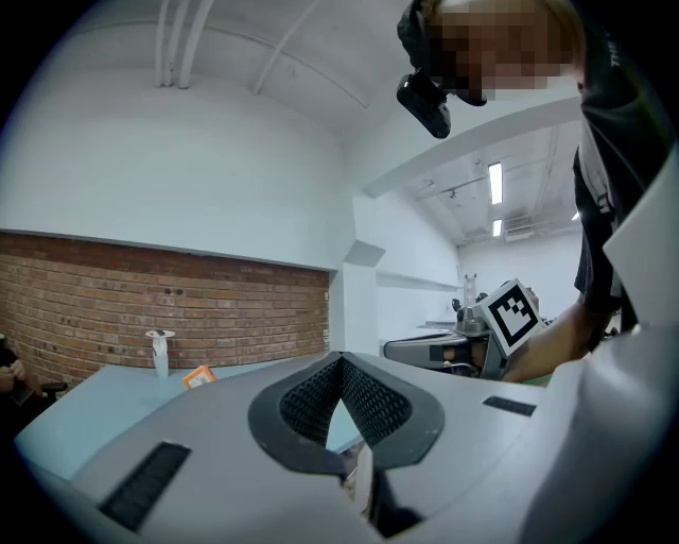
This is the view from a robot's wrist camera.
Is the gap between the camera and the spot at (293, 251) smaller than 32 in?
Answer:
no
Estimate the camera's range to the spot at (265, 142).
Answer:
98.6 cm
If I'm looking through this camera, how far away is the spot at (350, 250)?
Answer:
120.6 cm
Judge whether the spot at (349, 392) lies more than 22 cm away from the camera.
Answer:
no
